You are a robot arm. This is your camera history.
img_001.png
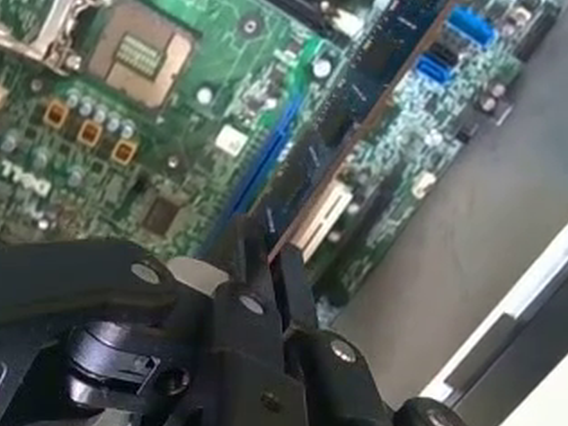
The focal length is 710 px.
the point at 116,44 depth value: 33.5 cm
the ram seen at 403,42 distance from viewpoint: 14.9 cm
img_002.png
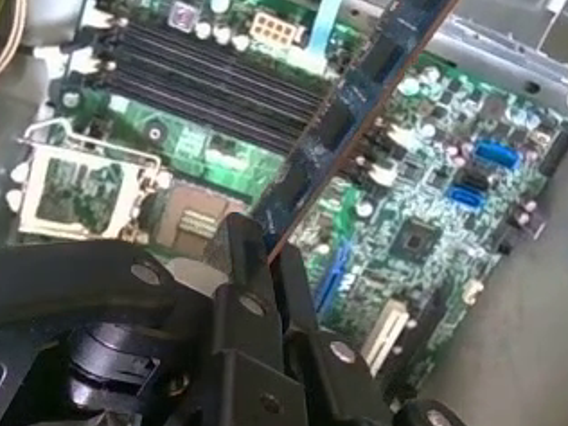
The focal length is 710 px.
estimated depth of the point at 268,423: 8.6 cm
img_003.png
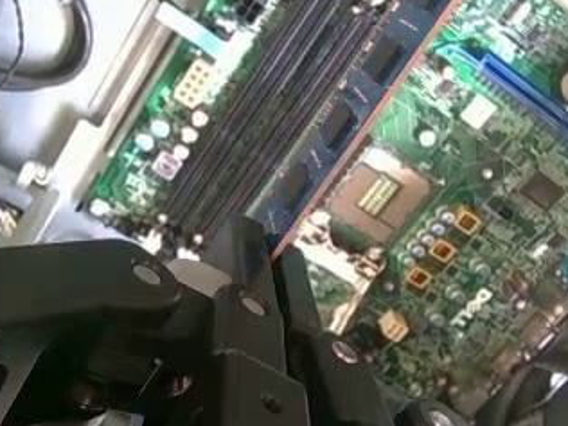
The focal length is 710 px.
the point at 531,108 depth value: 34.1 cm
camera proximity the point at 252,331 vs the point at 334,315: The point at 252,331
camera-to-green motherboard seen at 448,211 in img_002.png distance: 37.8 cm
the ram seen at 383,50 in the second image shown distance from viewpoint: 15.5 cm
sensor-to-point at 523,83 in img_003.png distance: 33.3 cm
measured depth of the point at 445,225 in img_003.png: 36.3 cm
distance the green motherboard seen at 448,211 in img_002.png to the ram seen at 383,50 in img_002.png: 23.5 cm
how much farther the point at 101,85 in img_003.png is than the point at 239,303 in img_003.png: 21.9 cm
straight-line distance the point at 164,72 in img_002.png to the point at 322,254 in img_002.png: 12.5 cm
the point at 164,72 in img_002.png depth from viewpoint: 33.9 cm
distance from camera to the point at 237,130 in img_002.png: 35.1 cm
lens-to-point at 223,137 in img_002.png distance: 35.8 cm
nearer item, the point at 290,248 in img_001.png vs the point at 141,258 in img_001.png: The point at 141,258 in img_001.png
